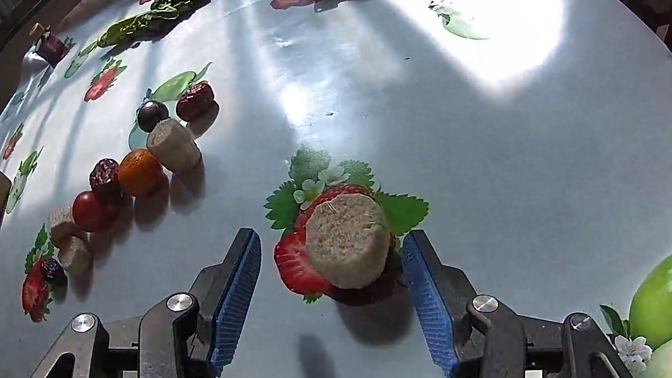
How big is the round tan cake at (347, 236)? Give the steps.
Physical span ≈ 3.7 cm
Endpoints: (347, 194), (347, 288)
Span in pixels = 288 - 194 = 94 px
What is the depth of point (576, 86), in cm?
14.6
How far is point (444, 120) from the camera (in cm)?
17.5
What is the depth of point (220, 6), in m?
0.355
